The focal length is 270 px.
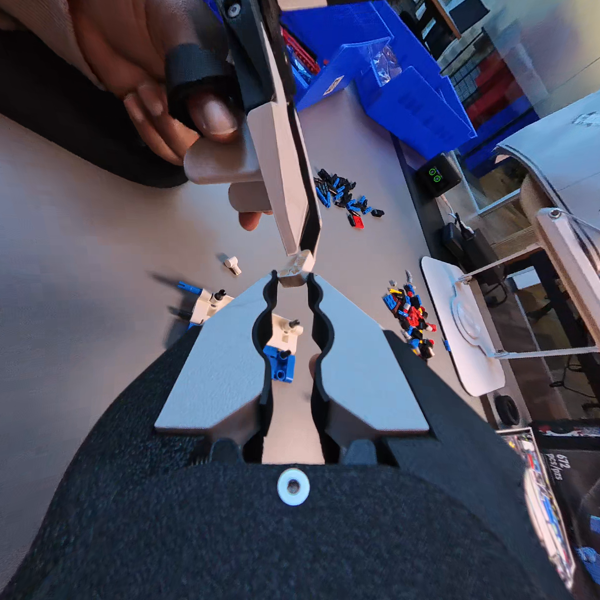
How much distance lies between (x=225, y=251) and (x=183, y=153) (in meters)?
0.077

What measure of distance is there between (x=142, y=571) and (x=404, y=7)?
16.174ft

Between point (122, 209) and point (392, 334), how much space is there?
7.87 inches

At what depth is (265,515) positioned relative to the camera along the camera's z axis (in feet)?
0.149

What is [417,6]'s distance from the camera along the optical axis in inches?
133.13

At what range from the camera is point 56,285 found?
0.150 meters

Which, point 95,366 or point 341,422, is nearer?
point 341,422

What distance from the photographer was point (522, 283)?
3178 millimetres

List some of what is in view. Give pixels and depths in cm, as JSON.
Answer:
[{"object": "booklet stand", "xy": [458, 326], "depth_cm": 42.8}, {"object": "grey table", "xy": [80, 257], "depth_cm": 16.2}]

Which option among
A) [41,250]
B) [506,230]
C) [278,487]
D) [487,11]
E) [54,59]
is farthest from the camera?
[506,230]

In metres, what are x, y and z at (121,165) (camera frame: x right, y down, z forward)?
(-0.128, -0.096, 0.189)

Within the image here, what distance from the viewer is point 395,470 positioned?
0.052 meters

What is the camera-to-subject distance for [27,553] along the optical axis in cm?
11.2

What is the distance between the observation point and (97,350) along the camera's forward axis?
15.1 cm

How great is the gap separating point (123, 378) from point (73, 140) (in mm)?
160

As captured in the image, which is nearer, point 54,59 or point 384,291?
point 54,59

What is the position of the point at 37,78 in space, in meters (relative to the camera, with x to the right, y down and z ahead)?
(-0.165, -0.139, 0.165)

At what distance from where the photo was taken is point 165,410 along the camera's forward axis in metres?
0.066
